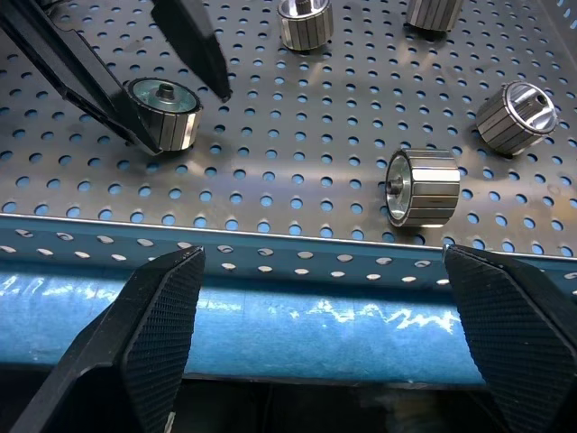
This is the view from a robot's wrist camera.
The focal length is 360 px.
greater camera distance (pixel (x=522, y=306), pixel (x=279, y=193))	pixel (x=279, y=193)
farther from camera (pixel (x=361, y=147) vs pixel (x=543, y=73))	pixel (x=543, y=73)
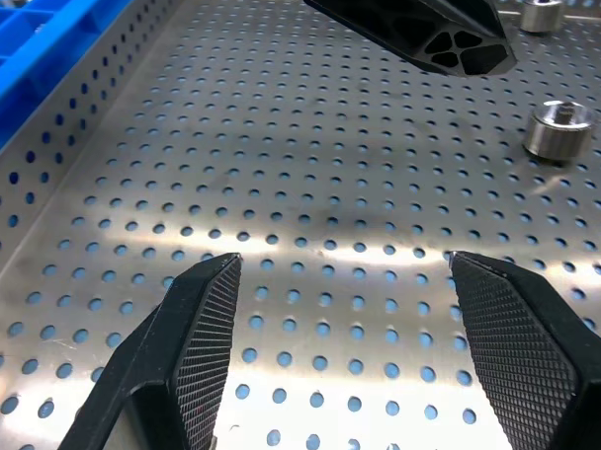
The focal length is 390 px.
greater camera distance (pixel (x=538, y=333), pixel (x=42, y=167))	pixel (x=42, y=167)
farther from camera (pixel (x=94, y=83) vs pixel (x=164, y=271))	pixel (x=94, y=83)
